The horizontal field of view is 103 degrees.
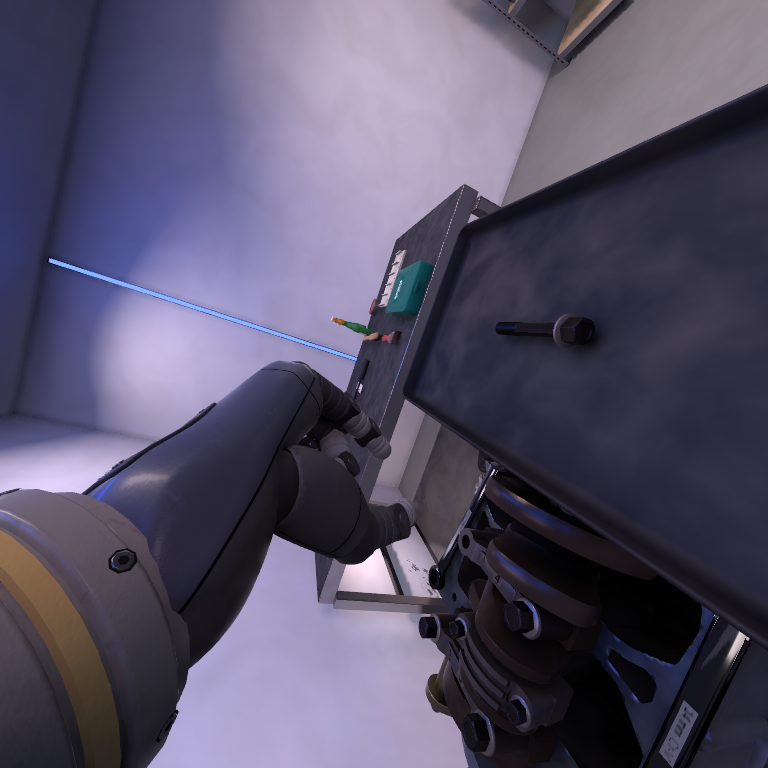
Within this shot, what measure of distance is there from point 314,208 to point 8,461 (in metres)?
2.131

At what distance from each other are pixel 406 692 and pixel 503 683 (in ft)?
4.135

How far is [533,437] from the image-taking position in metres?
0.191

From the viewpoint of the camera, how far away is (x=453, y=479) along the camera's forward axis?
179.0 cm

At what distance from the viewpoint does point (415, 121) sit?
2104 millimetres

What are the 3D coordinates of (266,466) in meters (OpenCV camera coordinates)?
(-0.033, 0.023, 0.085)

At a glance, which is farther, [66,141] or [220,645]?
[66,141]

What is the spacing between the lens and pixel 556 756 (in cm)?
19.3

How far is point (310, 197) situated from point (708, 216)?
90.90 inches

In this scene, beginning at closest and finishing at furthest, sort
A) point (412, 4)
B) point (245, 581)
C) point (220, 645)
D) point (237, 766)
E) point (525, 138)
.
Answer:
1. point (245, 581)
2. point (237, 766)
3. point (220, 645)
4. point (412, 4)
5. point (525, 138)

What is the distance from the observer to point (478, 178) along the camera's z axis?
7.530 ft

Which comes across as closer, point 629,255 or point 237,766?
point 629,255

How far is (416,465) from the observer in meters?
2.457

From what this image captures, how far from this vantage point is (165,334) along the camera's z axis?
1971mm

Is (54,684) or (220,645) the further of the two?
(220,645)

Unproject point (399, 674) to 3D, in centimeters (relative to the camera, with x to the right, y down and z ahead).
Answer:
(5.6, 105.8, 111.3)

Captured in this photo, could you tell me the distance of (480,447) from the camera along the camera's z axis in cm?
20.6

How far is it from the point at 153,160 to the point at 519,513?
100.27 inches

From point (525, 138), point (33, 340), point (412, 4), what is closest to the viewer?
point (33, 340)

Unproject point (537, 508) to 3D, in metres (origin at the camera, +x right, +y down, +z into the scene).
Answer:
(0.094, 0.076, 0.187)

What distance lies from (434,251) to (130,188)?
1905 mm

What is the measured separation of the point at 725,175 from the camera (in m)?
0.138

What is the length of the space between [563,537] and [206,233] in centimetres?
236.5
